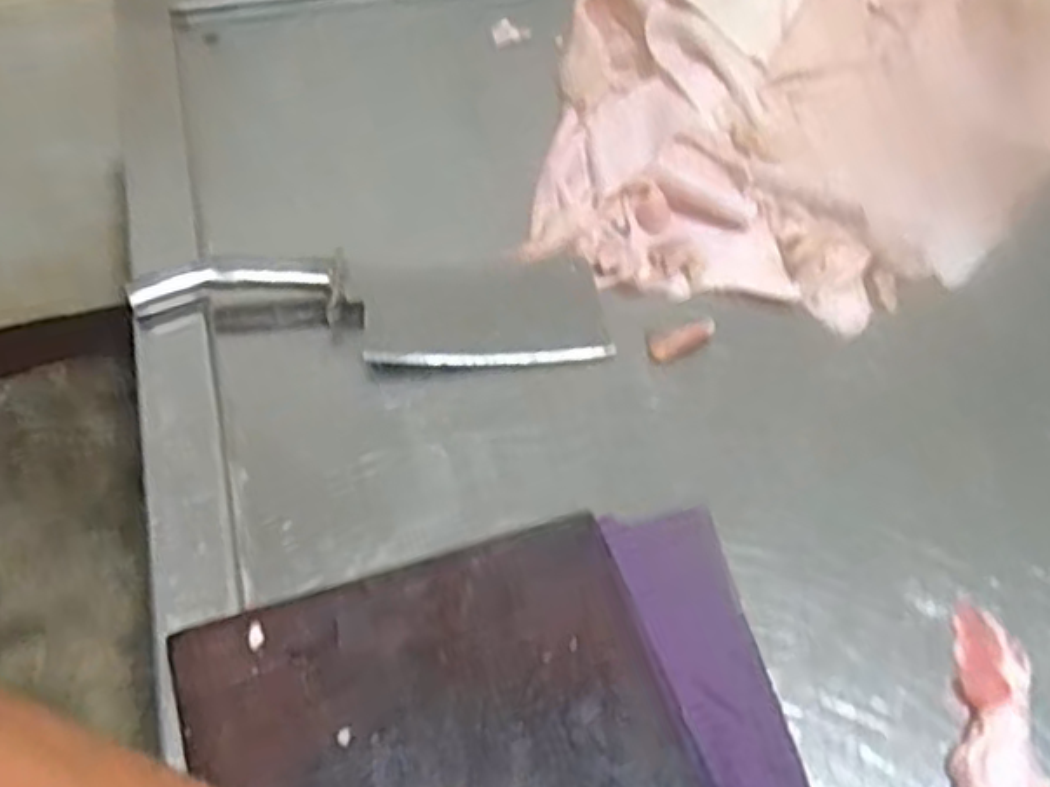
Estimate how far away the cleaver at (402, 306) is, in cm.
74.3
